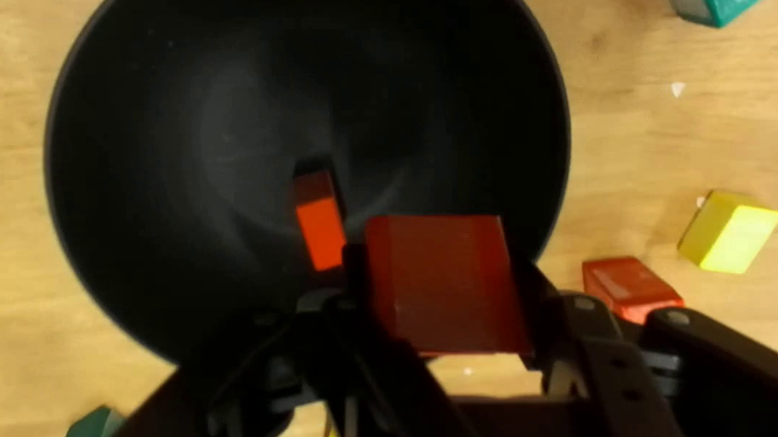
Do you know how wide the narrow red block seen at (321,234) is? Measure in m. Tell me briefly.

My estimate is 0.017 m.

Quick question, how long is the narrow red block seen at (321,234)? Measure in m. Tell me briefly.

Around 0.042 m long.

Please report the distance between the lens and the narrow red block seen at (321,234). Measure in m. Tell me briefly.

About 0.221 m from the camera.

